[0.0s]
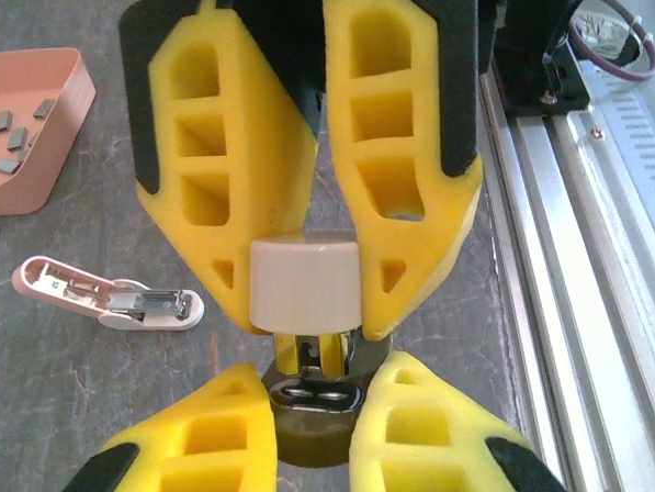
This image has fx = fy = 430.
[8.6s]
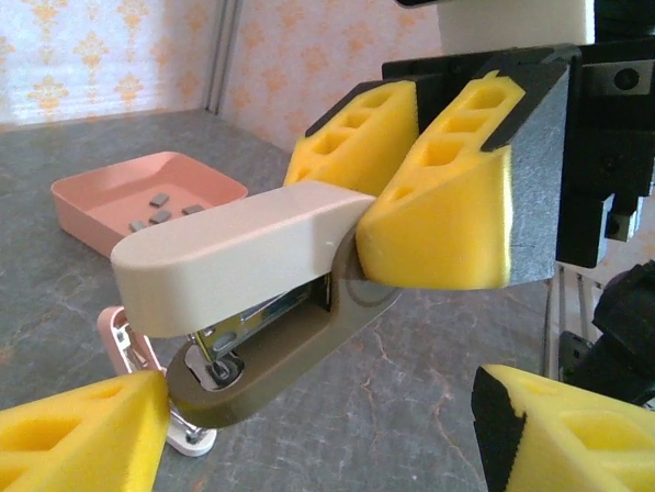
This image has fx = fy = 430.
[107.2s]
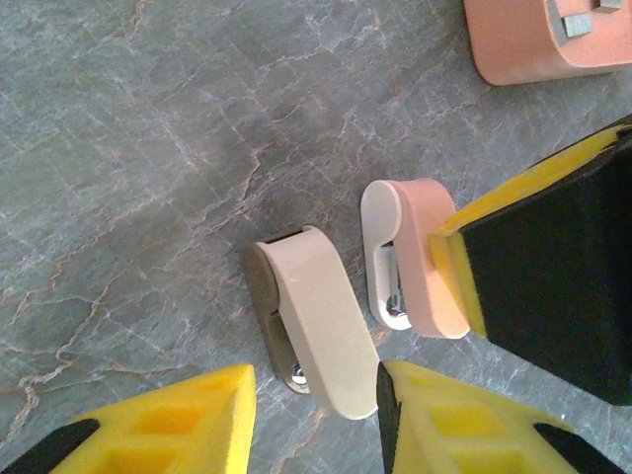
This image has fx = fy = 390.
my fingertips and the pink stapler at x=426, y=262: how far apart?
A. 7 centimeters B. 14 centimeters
A
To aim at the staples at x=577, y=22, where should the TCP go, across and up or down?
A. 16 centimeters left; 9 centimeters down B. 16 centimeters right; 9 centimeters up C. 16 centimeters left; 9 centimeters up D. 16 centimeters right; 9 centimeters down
B
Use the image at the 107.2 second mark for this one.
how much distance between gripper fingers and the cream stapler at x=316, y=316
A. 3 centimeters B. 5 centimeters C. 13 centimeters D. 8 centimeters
A
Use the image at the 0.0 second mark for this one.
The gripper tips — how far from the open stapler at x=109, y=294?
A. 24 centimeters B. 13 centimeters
A
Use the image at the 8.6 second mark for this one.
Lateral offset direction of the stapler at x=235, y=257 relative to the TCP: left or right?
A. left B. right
A
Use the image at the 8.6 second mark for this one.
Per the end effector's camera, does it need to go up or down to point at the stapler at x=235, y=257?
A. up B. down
A
